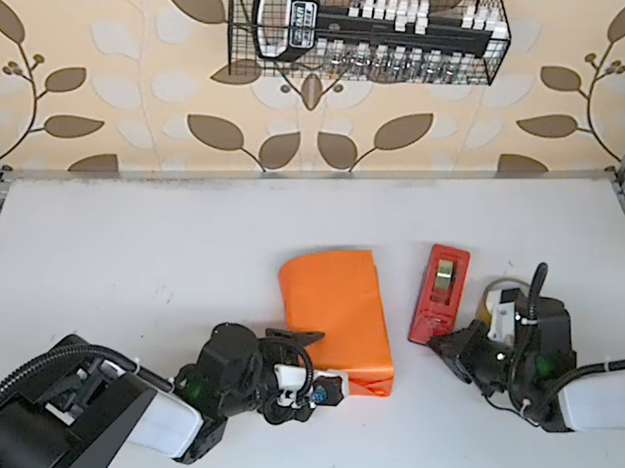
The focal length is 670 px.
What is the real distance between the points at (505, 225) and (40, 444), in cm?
91.3
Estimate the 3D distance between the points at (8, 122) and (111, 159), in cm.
18.7
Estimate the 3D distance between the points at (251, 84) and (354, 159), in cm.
24.9
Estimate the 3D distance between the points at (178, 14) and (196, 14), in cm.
2.6
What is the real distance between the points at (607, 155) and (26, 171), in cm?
107.9
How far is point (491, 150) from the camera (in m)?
1.216
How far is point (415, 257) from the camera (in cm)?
108.9
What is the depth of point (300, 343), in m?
0.862
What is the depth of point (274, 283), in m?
1.056
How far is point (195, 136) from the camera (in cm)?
120.2
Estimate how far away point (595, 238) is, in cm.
114.3
